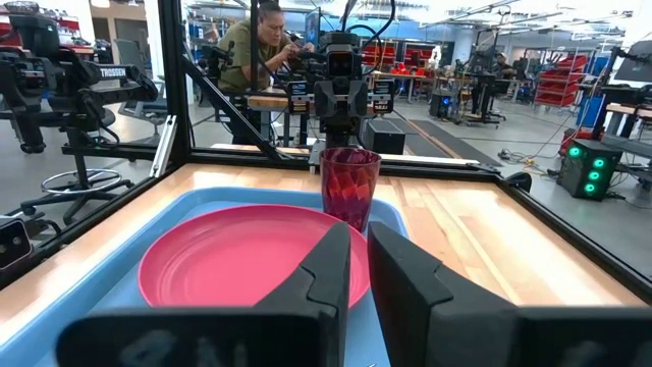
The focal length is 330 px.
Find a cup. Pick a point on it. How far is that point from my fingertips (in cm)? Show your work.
Where the fingertips would meet: at (356, 237), depth ≈ 10.9 cm
Cup: at (354, 174), depth ≈ 43.8 cm
Forward = object depth − fingertip depth = 43.8 − 10.9 = 32.9 cm
Right of the fingertips ≈ 2.9 cm
Down from the fingertips ≈ -2.7 cm
Straight-line distance = √(forward² + right² + down²) = √(32.9² + 2.9² + (-2.7)²) = 33.1 cm
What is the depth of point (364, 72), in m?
0.58
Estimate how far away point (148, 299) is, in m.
0.28
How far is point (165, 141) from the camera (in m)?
0.71
